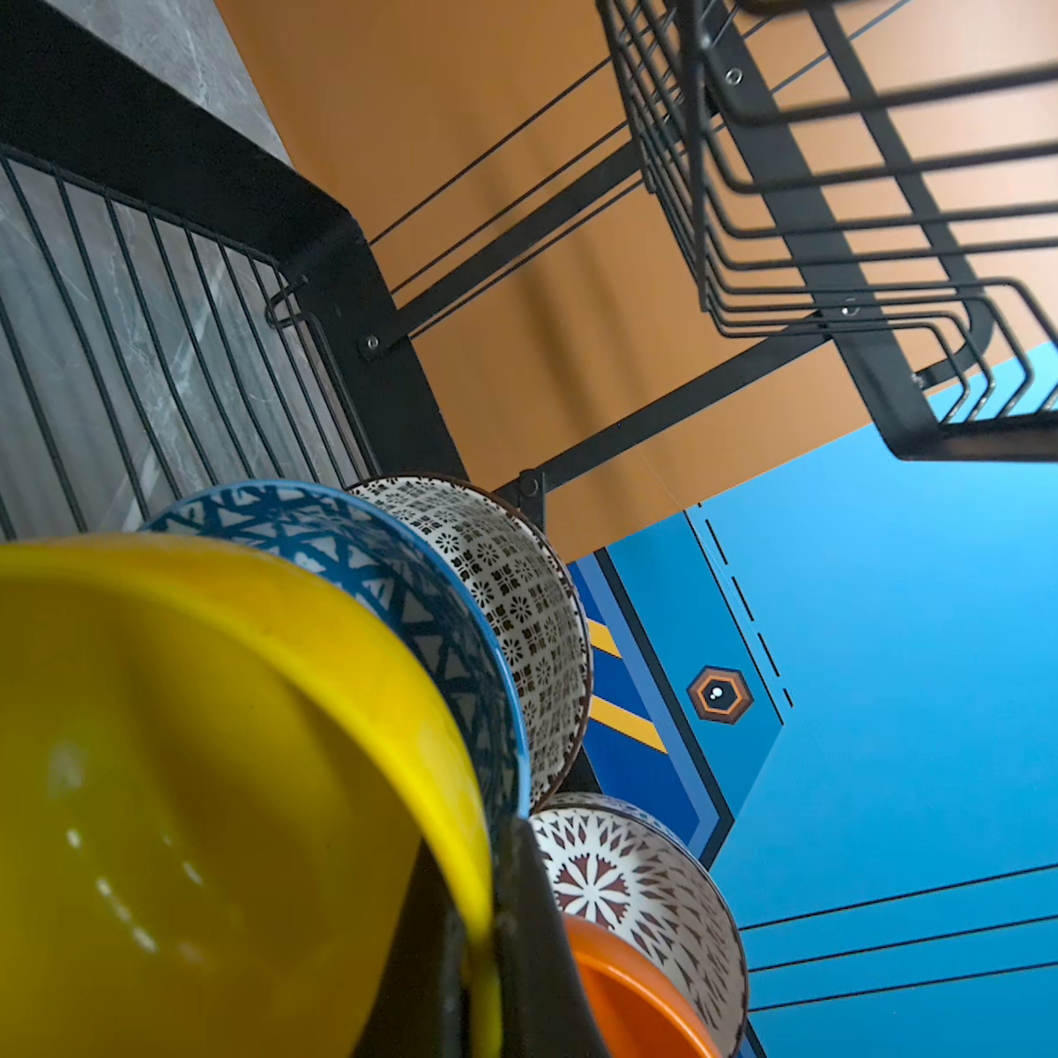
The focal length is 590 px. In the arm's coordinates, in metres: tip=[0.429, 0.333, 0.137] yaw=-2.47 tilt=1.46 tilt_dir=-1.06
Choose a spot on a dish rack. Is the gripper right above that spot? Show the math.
Dish rack: pixel (215, 169)
Where the gripper would land: (54, 997)
Offset right in the image ≈ -0.111 m, after correcting for the viewing angle (in raw pixels, the point is right of the landing spot)
Offset up in the image ≈ 0.234 m
Image right, in the arm's axes = (cos(yaw), sin(yaw)) = (cos(-2.47), sin(-2.47)) = (-0.783, -0.622)
Image up, in the arm's axes = (-sin(yaw), cos(yaw)) = (0.622, -0.783)
Move = offset right · image right + offset up · image up = -0.111 · (-0.783, -0.622) + 0.234 · (0.622, -0.783) = (0.232, -0.114) m
Goal = tip + move = (0.429, 0.333) + (0.232, -0.114) = (0.661, 0.219) m
Length of the move = √(0.232² + (-0.114)²) = 0.258 m
Lined up (within 0.02 m)? 0.258 ≥ 0.02, so no
